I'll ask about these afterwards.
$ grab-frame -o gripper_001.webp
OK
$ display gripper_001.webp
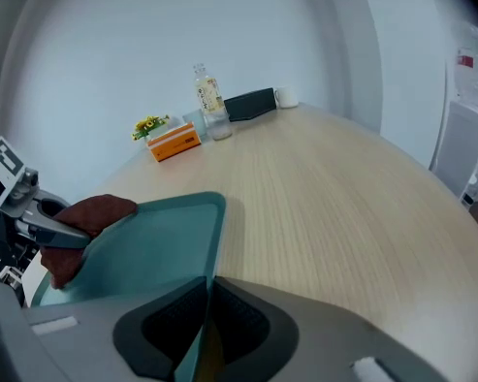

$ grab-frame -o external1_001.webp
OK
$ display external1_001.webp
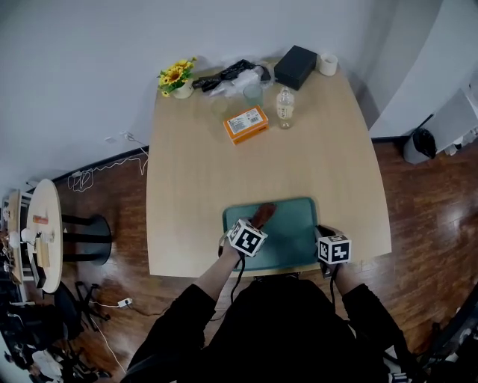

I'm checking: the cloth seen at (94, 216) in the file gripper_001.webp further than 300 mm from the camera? no
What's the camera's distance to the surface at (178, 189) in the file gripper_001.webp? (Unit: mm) 247 mm
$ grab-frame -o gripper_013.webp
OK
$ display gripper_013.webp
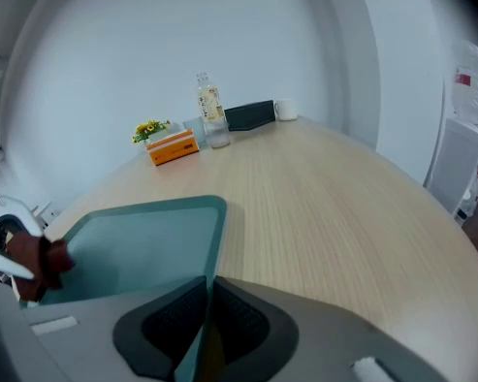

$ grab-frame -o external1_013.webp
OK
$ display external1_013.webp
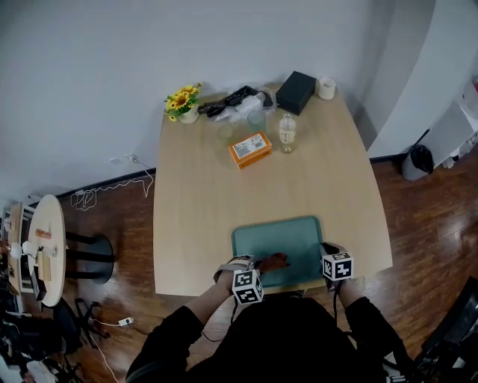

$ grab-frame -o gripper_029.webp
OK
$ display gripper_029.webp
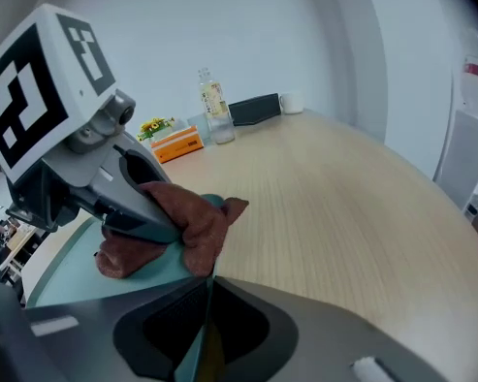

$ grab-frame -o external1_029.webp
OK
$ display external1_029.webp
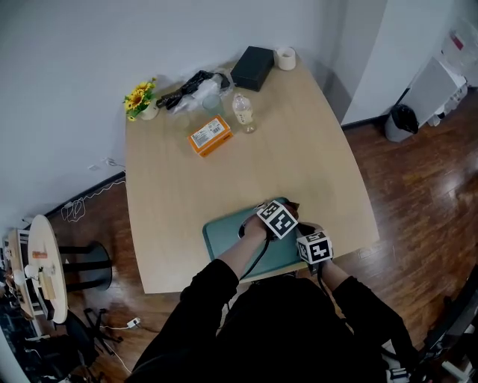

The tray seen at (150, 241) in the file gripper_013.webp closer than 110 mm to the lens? no
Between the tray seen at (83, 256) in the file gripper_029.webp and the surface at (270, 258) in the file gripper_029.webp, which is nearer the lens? the surface at (270, 258) in the file gripper_029.webp
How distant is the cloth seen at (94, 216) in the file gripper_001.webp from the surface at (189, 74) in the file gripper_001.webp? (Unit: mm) 868 mm
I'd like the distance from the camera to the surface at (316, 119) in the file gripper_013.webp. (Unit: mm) 825 mm
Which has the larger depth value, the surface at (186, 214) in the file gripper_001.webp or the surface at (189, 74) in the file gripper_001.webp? the surface at (189, 74) in the file gripper_001.webp
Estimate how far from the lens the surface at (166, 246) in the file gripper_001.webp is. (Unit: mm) 137 mm
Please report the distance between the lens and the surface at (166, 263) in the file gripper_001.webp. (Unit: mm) 124 mm
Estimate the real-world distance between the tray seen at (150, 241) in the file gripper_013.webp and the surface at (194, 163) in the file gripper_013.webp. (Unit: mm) 265 mm
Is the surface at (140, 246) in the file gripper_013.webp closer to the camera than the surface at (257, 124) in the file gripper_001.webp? yes
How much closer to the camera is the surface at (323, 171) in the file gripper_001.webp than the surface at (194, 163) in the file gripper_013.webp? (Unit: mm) 178 mm
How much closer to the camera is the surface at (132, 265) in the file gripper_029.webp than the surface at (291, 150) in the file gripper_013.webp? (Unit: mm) 219 mm
